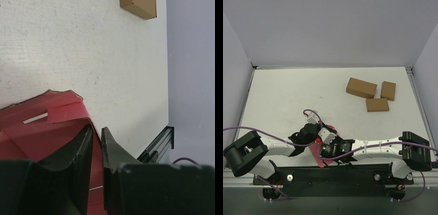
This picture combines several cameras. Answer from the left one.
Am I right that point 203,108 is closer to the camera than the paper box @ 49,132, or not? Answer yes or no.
no
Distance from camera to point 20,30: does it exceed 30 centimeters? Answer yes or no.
no
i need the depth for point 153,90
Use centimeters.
That's 50.3 centimeters.
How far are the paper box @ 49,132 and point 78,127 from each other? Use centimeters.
About 2.7 centimeters, straight-line.
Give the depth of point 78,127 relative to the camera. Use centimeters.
Looks like 14.7 centimeters.
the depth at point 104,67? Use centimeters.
The depth is 28.8 centimeters.
